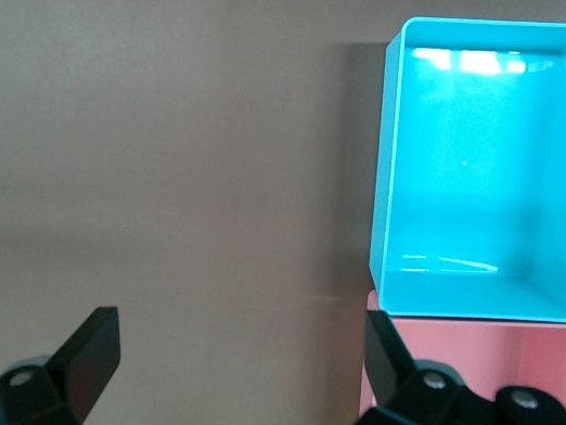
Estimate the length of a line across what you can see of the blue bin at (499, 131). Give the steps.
Actual span ≈ 31.7 cm
Edge pixels: (488, 318), (502, 22)
Span in pixels = sqrt((502 - 488)^2 + (318 - 22)^2) = 296 px
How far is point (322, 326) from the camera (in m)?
0.573
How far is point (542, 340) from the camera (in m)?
0.544
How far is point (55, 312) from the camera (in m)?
0.576
